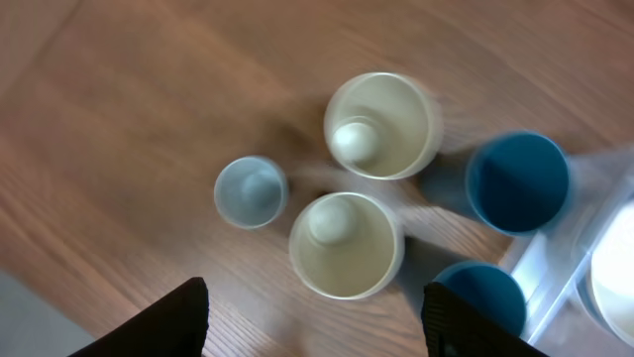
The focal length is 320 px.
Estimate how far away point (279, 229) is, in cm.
43.7
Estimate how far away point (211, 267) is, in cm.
43.6
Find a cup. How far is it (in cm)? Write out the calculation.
Position in the image: (252, 186)
Endpoints: (214, 192), (287, 192)
Span in the image = 287 − 214 = 73 px
Physical span ≈ 9.9 cm
Distance from the camera = focal length × physical span ÷ span in the image = 320 × 9.9 ÷ 73 = 43.4 cm
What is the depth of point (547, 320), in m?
0.442
